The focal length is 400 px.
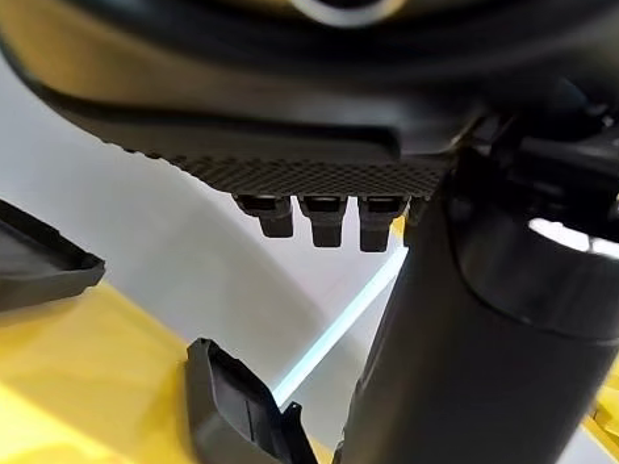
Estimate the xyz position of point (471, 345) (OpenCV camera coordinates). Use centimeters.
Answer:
(2.6, 1.8, 5.9)

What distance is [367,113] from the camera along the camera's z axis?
0.057 meters

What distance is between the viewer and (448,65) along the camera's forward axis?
5.0 centimetres

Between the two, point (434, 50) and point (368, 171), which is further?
point (368, 171)

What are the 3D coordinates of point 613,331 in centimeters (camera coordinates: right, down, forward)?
(4.5, 1.5, 5.3)

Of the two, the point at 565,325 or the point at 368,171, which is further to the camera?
the point at 368,171

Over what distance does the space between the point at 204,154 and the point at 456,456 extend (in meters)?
0.067

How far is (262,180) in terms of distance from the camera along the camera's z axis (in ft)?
0.280

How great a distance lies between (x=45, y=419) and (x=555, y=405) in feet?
0.853

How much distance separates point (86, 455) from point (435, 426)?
0.231 m

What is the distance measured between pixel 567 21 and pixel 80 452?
0.273 meters

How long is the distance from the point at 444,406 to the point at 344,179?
46 mm

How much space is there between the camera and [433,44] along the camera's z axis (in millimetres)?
49

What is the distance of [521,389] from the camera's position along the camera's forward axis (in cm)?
5.8

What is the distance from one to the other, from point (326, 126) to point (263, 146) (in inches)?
0.44

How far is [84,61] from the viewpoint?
5.5 cm

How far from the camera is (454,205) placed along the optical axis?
59 mm

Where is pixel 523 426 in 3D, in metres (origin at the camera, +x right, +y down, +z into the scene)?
(0.035, 0.032, 0.059)

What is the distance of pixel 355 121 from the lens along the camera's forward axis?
0.191 ft

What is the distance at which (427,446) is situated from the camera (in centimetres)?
6.6

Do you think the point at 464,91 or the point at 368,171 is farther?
the point at 368,171
